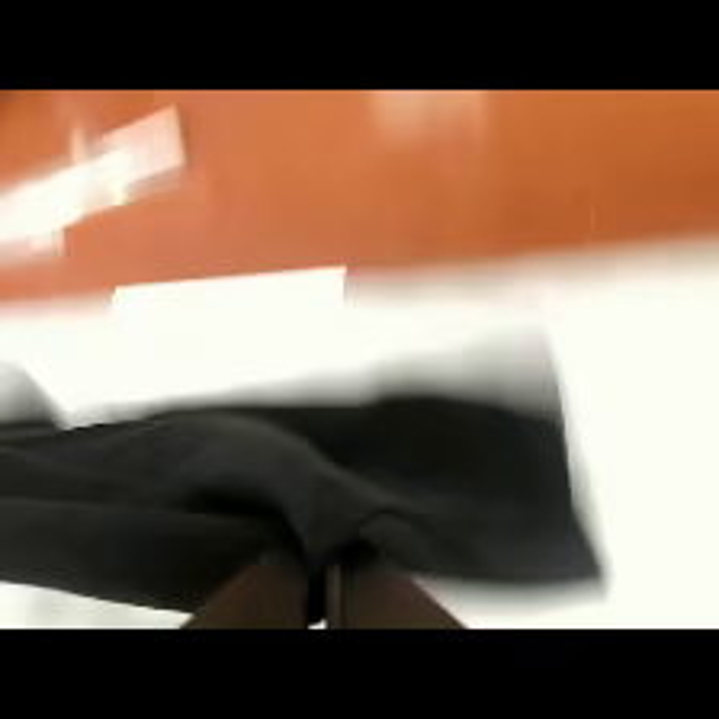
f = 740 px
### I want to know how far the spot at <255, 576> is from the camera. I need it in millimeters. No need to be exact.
154 millimetres.

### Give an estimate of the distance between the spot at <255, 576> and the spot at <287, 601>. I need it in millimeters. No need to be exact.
13 millimetres.

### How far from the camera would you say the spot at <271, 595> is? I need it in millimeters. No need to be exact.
143 millimetres.

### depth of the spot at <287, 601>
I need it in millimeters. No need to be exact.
143 millimetres.

